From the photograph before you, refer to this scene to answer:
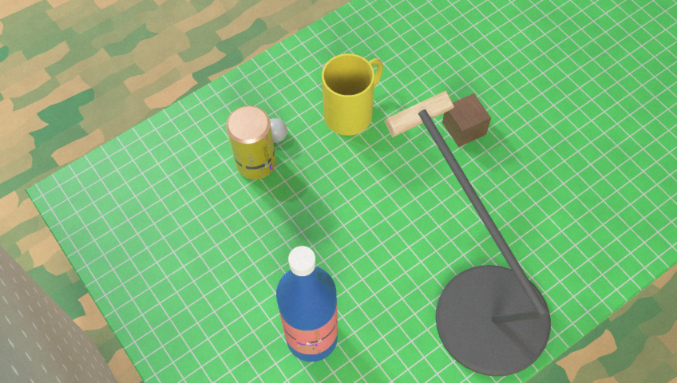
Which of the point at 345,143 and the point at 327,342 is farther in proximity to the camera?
the point at 345,143

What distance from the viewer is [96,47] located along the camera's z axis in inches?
89.99

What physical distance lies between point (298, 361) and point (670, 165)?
673mm

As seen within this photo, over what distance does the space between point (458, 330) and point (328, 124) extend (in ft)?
1.319

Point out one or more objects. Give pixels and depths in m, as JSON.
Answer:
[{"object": "can", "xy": [251, 142], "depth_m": 1.196}, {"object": "ball", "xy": [278, 129], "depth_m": 1.301}]

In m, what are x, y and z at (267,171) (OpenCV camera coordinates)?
(-0.112, -0.032, 1.289)

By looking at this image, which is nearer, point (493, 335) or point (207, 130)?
point (493, 335)

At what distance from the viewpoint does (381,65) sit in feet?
4.286

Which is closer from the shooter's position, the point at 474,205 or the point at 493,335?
the point at 474,205

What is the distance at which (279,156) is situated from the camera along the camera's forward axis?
4.334 ft

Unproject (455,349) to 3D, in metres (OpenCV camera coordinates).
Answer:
(0.167, 0.226, 1.155)

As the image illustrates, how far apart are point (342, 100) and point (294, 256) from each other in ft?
1.304

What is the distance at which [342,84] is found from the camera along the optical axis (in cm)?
134.0

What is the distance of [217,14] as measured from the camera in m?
2.335

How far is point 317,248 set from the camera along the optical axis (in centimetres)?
124.7

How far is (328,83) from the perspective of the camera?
1.311m

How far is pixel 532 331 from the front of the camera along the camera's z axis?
1166 millimetres

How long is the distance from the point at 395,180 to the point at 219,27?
1191 millimetres
